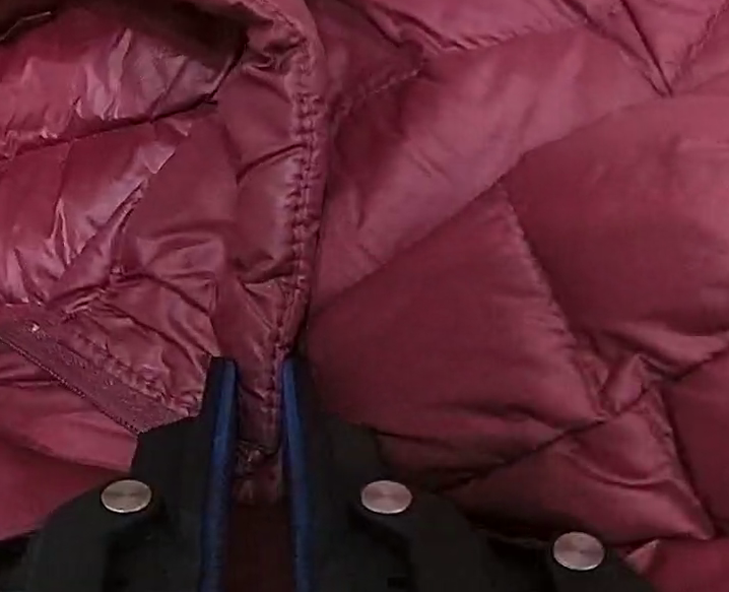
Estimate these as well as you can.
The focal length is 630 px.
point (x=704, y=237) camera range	7.9 cm
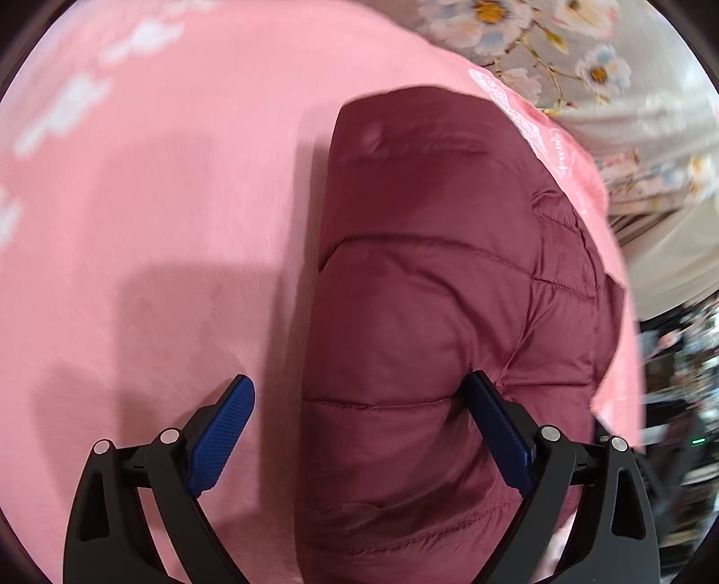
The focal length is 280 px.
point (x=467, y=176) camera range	10.7 cm
